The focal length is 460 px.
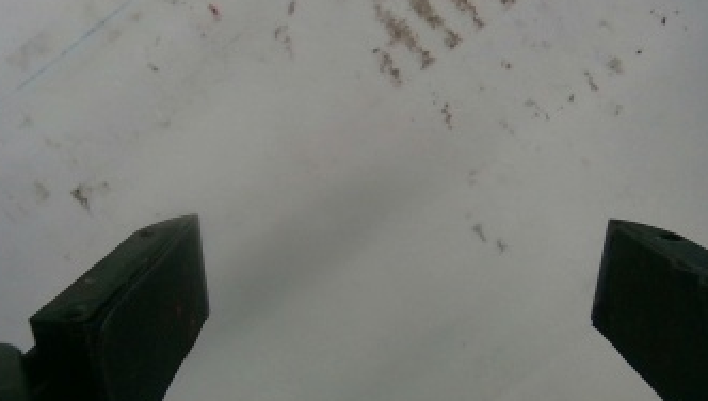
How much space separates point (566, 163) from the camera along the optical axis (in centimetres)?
17.9

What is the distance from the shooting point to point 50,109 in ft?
0.535

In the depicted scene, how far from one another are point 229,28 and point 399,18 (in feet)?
0.198

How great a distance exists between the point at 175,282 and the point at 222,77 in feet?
0.335

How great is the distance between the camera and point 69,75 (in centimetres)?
16.2

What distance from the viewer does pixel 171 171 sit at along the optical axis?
0.169 m

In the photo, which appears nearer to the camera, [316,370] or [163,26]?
[163,26]

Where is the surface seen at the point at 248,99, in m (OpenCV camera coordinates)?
(-0.038, -0.036, 0.167)

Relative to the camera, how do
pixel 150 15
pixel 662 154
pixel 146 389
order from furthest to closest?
1. pixel 662 154
2. pixel 150 15
3. pixel 146 389

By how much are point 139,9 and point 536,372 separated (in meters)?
0.205

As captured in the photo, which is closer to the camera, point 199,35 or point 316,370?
point 199,35

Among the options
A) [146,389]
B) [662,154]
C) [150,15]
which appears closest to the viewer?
[146,389]

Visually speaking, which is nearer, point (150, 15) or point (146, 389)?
point (146, 389)

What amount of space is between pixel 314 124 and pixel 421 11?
55 millimetres

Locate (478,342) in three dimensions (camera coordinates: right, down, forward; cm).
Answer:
(5.1, 5.8, 18.7)

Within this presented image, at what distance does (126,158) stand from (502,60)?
142mm

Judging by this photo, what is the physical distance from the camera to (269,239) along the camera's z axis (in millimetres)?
175

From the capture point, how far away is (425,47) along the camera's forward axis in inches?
6.63

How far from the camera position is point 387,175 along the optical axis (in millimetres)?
175

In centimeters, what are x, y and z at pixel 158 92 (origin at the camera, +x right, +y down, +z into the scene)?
(-6.9, -3.8, 16.4)

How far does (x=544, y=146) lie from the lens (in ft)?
0.582

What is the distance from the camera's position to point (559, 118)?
0.577ft

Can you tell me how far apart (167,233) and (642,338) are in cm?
8.6
